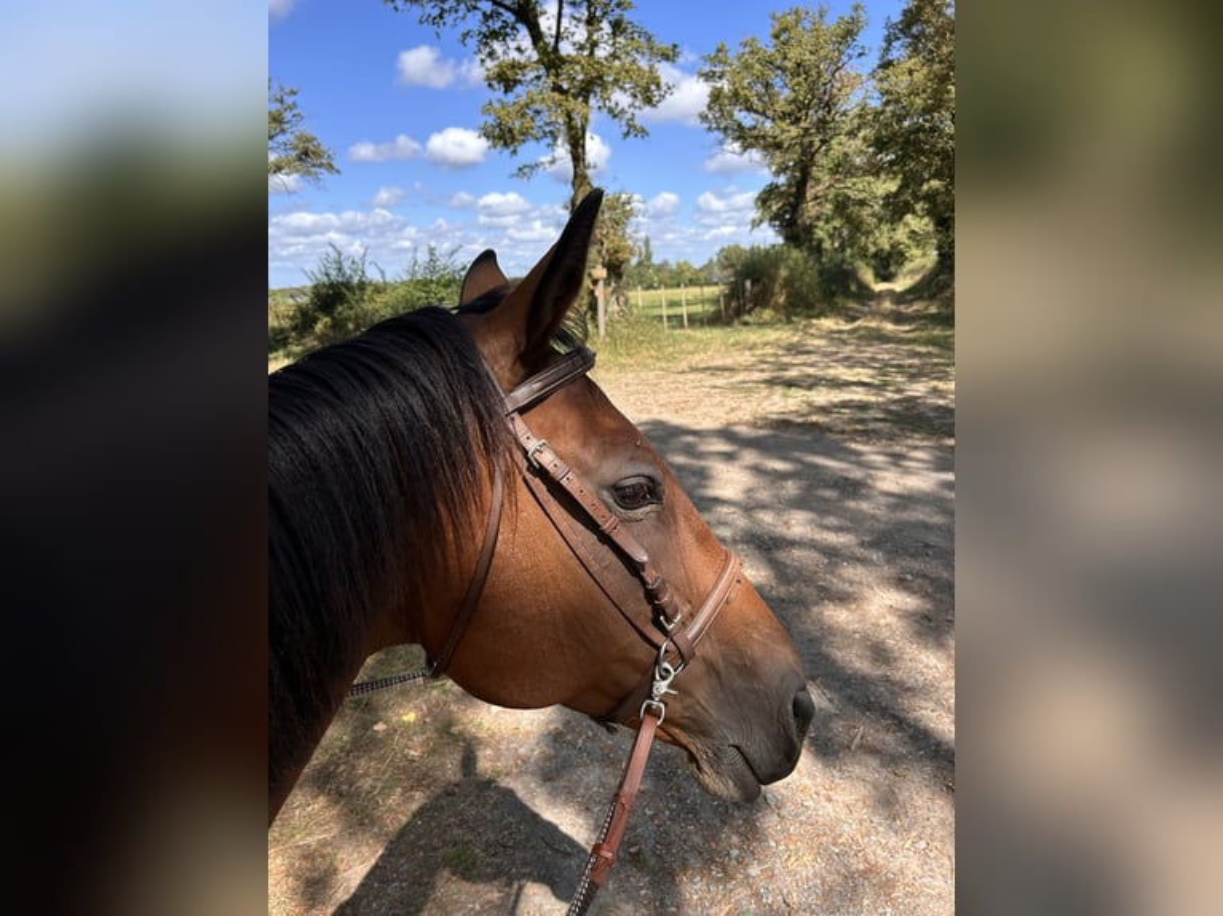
> What's the z-distance of the leather strap at (599, 519) from the camera?
(A) 94.0 cm
(B) 326.6 cm
(C) 175.2 cm
A
> will need to grip the leather bridle at (609, 532), how wide is it
(A) 14.2 cm
(B) 27.2 cm
(C) 3.9 cm
(D) 7.4 cm
B
> So how long's the leather strap at (599, 519)?
(A) 30.0 cm
(B) 20.2 cm
(C) 44.5 cm
A
> Give me the depth of the leather bridle at (609, 532).
(A) 46.0 cm
(B) 94.9 cm
B
